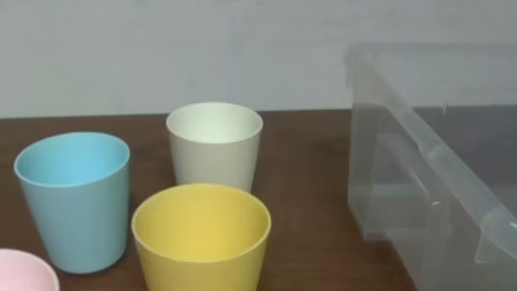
Q: Which would be the incorrect pick if the instruction was 'take the one on the left in this view', the light blue cup at pixel (70, 168) or the yellow cup at pixel (200, 224)?
A: The yellow cup
Q: If pixels are streamed from the bottom row upward, does the yellow cup at pixel (200, 224) arrive after the light blue cup at pixel (70, 168)?
A: No
Q: Suppose the robot wants the light blue cup at pixel (70, 168) to leave its view as fast as possible. Should it rotate the camera right or left?
A: Right
